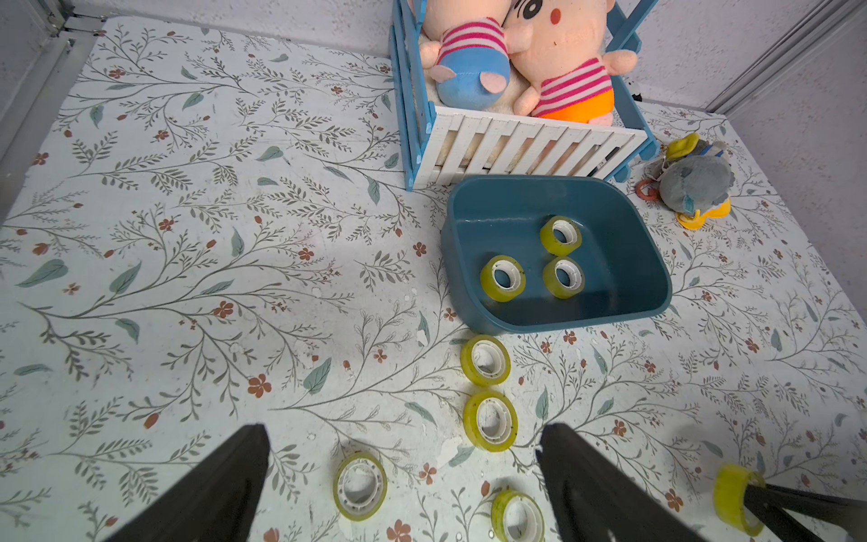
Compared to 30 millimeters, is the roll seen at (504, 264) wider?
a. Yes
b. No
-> a
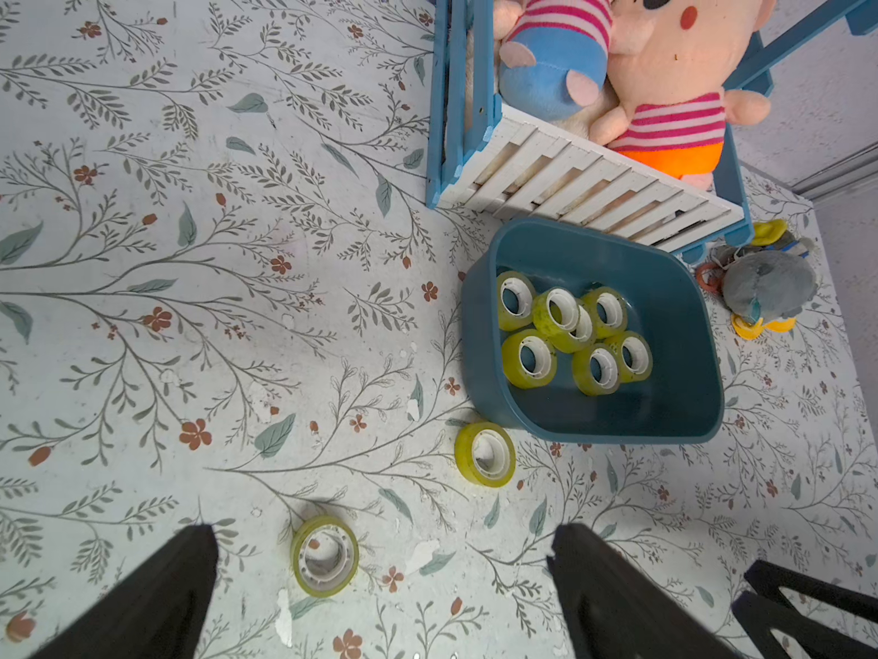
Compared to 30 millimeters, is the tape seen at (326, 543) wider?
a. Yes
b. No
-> a
